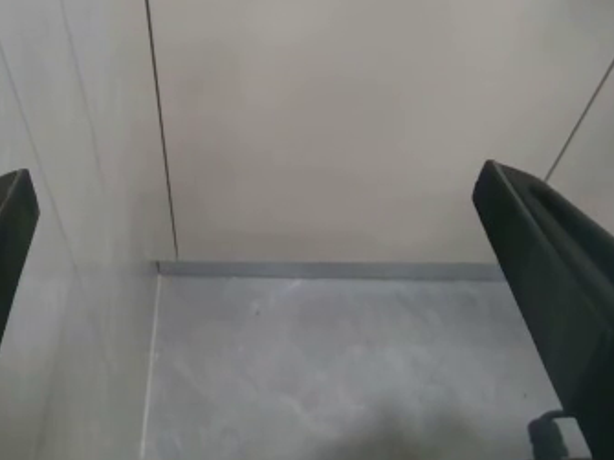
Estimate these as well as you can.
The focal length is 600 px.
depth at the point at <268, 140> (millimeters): 715
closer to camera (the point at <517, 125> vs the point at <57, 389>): point at <57, 389>
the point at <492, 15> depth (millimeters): 601
